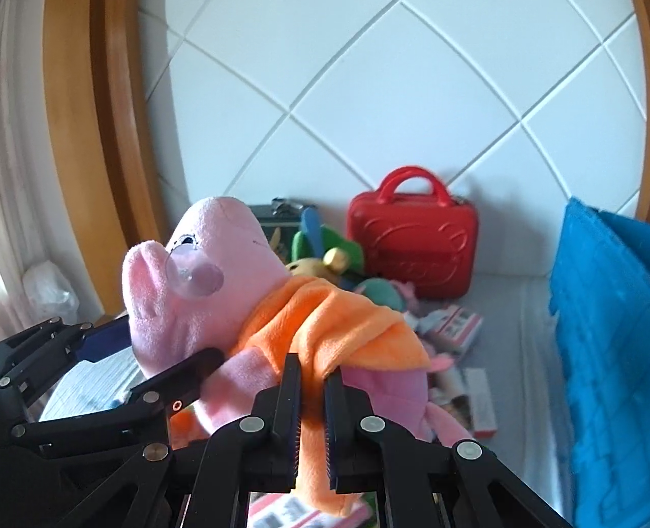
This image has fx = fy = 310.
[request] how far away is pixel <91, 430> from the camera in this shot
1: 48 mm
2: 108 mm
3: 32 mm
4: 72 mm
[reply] 4
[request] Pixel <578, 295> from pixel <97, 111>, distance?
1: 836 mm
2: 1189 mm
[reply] 2
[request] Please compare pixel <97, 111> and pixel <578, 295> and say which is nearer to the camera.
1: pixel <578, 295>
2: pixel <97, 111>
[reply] 1
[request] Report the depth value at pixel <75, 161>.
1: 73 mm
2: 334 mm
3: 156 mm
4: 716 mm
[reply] 4
